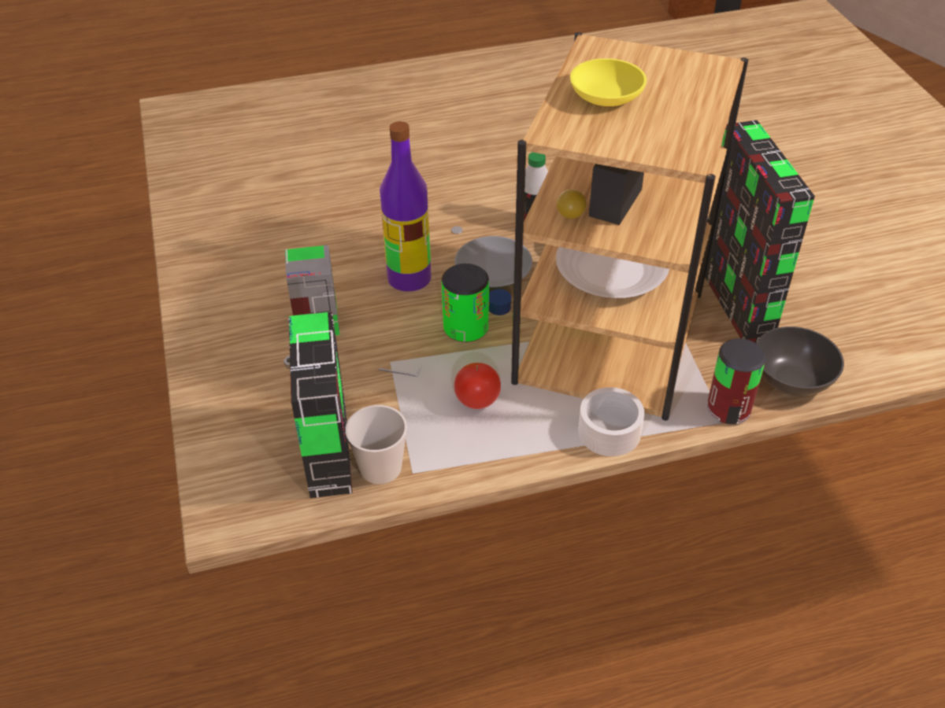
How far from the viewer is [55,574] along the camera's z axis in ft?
8.058

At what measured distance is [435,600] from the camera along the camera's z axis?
2399 mm

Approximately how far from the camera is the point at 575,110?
1.345 meters

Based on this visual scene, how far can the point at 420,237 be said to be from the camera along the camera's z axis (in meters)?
1.689

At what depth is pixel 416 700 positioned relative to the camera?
7.311ft

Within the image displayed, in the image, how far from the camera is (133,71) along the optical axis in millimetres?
4061

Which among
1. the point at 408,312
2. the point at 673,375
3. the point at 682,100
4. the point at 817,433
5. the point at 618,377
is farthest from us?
the point at 817,433

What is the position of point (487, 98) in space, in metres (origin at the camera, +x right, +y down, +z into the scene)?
(0.032, -0.536, 2.181)

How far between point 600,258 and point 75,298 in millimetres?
2094

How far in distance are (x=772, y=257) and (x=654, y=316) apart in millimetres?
210

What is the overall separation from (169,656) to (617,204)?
5.037 feet

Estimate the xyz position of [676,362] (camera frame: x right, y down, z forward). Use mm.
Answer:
(287, 12, 1462)

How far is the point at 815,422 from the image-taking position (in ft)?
5.138

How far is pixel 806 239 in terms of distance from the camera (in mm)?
1848

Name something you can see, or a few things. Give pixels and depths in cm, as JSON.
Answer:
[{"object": "bowl", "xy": [800, 360], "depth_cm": 162.8}, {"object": "cup", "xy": [377, 436], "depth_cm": 149.2}]

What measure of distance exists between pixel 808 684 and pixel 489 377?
1209 millimetres

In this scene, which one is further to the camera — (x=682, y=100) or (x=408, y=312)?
(x=408, y=312)

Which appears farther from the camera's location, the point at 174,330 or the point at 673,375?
the point at 174,330
